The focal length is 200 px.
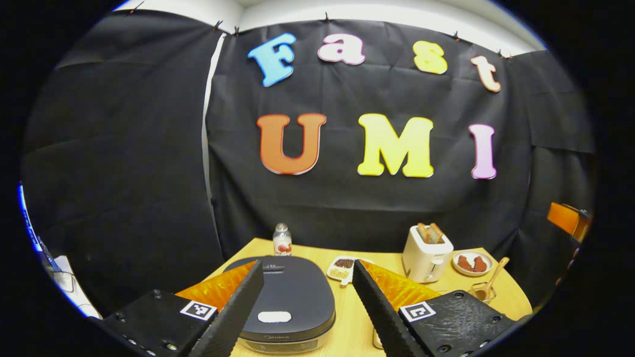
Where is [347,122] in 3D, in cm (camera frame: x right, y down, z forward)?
(13.2, -27.7, 80.8)

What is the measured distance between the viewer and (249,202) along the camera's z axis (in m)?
0.901

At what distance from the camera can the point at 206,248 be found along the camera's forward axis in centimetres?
88.8

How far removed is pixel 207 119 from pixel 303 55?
0.629m

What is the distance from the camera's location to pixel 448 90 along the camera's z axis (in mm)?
675

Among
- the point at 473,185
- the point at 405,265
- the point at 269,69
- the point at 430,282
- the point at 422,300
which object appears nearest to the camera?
the point at 422,300

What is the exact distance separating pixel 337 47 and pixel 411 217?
0.984 metres

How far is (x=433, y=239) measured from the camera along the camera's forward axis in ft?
1.644

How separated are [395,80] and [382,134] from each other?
12.41 inches

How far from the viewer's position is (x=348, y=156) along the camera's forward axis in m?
0.819

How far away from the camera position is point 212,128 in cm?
88.6

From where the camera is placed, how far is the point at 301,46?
0.774 metres

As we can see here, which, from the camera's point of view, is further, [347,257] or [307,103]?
[307,103]

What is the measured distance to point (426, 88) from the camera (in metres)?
0.708

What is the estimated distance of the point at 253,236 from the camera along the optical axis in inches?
37.61

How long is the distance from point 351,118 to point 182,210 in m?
0.930

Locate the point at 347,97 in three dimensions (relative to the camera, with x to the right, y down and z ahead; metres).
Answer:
(0.136, -0.414, 0.792)

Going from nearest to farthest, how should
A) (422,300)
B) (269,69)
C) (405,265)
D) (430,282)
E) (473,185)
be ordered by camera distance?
(422,300) < (430,282) < (405,265) < (473,185) < (269,69)

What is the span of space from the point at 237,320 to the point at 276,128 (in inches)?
34.54

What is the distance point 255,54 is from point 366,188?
0.992m

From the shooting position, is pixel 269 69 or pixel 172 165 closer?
pixel 172 165

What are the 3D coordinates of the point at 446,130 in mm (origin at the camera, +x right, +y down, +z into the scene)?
(581, -246, 703)

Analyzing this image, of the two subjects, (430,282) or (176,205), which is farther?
(176,205)
